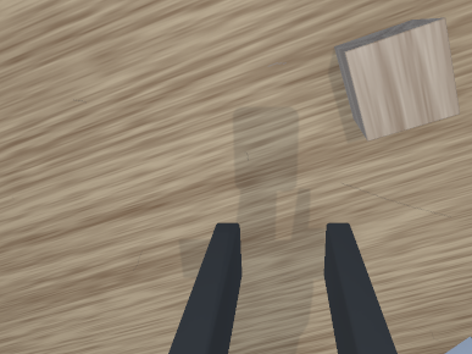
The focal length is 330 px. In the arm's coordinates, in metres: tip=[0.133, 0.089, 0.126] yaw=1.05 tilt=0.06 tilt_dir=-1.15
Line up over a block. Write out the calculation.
Block: pixel (399, 77)
Spot straight below the gripper: (288, 145)
Gap right in the picture ≈ 0.043 m
Gap up in the picture ≈ 0.042 m
Picture right, in the arm's axes = (cos(yaw), sin(yaw)) = (cos(1.05), sin(1.05)) = (0.498, 0.867)
Picture up, in the arm's axes = (-sin(yaw), cos(yaw)) = (-0.867, 0.498)
Move = gap right × picture right + gap up × picture up = 0.043 × (0.498, 0.867) + 0.042 × (-0.867, 0.498) = (-0.015, 0.058) m
Goal = tip + move = (0.133, 0.089) + (-0.015, 0.058) = (0.118, 0.147) m
Length of the move = √((-0.015)² + 0.058²) = 0.060 m
Already lined up (within 0.02 m)? 0.060 ≥ 0.02, so no
